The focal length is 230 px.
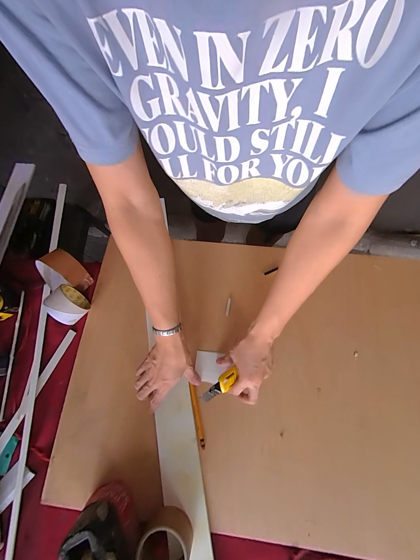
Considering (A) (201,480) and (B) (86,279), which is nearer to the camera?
(A) (201,480)

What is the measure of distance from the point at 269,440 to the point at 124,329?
1.271 ft

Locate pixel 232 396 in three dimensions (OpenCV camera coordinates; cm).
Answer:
(4.7, 25.0, 49.1)

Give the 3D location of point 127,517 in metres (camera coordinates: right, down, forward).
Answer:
(-0.147, 0.426, 0.411)

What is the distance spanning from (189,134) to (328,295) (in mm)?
456

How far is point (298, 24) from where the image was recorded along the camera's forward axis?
162 mm

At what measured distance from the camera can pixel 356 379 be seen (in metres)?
0.48

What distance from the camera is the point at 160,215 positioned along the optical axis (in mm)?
352

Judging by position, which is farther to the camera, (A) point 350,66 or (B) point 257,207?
(B) point 257,207

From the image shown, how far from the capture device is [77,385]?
50.0 centimetres

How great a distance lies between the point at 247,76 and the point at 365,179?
0.503 feet

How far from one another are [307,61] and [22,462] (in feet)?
2.49

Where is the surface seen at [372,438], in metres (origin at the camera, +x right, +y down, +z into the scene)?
(0.313, 0.307, 0.444)

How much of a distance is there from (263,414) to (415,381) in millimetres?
335

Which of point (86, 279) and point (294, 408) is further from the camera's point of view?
point (86, 279)

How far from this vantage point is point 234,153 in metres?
0.27

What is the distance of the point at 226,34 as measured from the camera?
16.1 cm

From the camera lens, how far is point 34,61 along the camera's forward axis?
199 mm

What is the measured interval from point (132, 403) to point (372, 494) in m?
0.48

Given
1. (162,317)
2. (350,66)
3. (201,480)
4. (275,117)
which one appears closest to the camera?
(350,66)

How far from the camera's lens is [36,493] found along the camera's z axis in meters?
0.46

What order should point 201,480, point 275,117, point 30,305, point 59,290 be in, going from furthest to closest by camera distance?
point 30,305 > point 59,290 > point 201,480 > point 275,117

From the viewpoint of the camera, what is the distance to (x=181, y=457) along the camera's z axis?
17.61 inches
